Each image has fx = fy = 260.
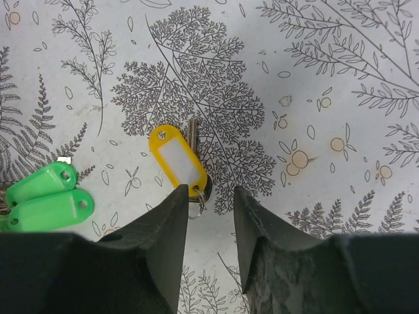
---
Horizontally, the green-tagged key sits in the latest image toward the left.
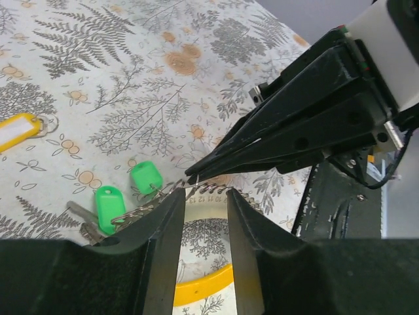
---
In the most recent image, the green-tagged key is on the left.
